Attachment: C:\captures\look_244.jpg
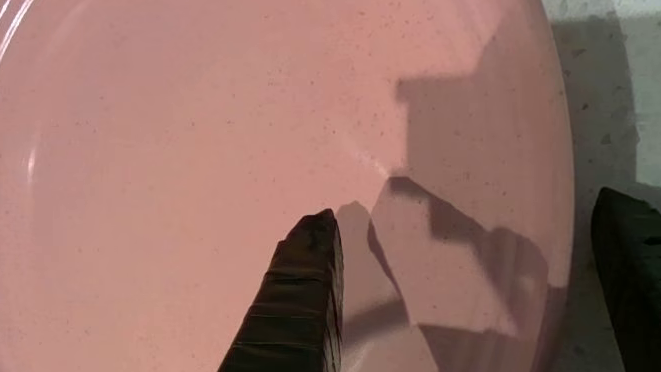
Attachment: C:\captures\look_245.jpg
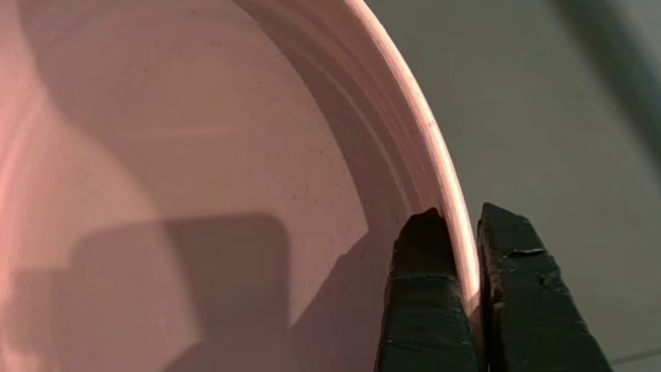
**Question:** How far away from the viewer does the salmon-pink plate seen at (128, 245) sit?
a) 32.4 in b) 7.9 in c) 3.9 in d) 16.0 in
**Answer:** b)

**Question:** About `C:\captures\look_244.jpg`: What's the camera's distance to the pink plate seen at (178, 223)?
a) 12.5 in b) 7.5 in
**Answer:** b)

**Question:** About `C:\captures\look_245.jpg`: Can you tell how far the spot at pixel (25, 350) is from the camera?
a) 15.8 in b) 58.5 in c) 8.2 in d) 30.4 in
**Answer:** c)

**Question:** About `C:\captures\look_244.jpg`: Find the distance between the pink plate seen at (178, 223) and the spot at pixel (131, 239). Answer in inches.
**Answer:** 0.7 in.

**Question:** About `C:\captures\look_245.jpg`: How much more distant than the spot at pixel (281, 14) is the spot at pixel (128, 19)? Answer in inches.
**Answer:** 1.0 in.

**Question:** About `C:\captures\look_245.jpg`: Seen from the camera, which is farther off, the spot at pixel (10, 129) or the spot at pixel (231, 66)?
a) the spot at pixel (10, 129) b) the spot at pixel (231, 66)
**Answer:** a)

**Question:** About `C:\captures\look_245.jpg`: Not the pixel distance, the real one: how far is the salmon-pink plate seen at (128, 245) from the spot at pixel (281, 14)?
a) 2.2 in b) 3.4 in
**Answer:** b)

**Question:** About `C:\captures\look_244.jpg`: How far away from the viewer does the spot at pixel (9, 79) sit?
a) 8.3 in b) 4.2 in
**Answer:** a)

